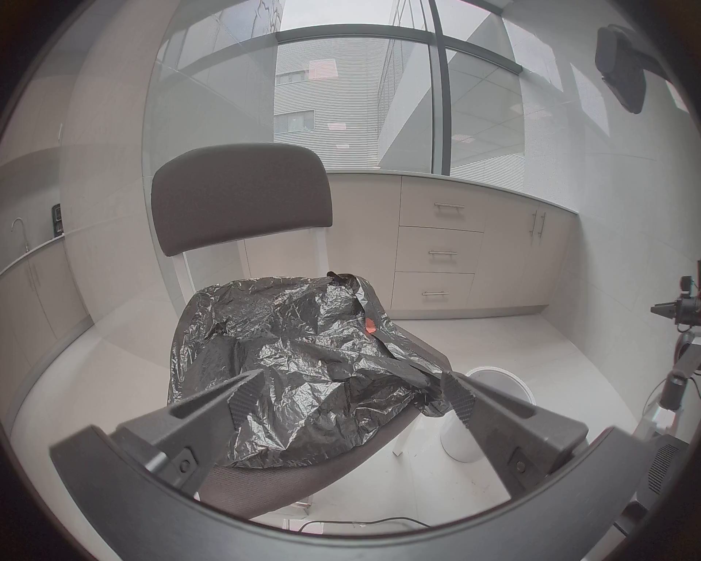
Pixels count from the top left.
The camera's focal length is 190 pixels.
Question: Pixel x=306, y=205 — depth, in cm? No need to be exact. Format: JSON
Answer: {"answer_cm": 41}

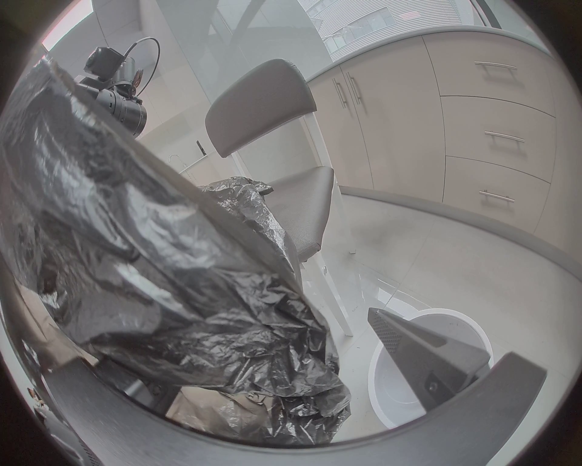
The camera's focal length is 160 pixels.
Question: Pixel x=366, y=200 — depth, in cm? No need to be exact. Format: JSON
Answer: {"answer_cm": 97}

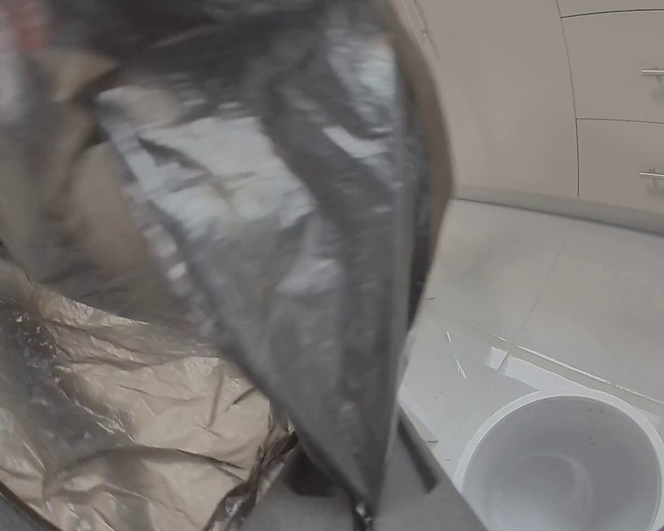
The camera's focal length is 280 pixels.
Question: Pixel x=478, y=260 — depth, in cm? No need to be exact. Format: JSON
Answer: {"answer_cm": 76}

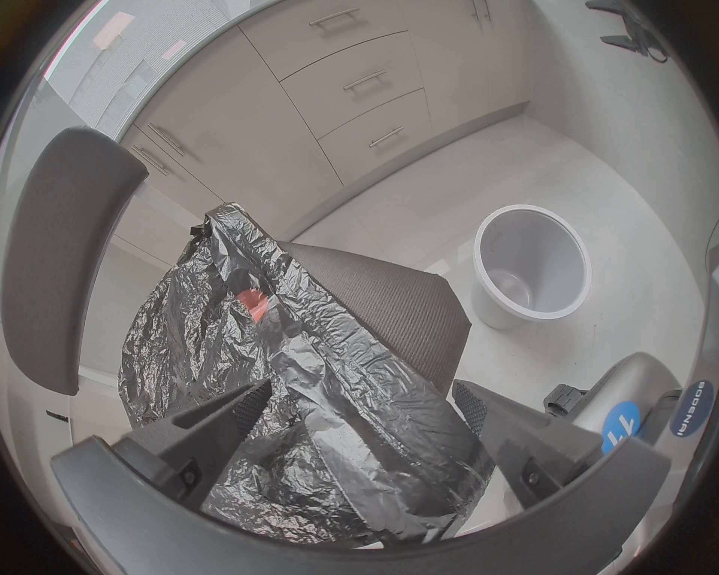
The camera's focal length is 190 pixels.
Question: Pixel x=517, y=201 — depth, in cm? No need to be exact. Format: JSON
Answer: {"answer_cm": 56}

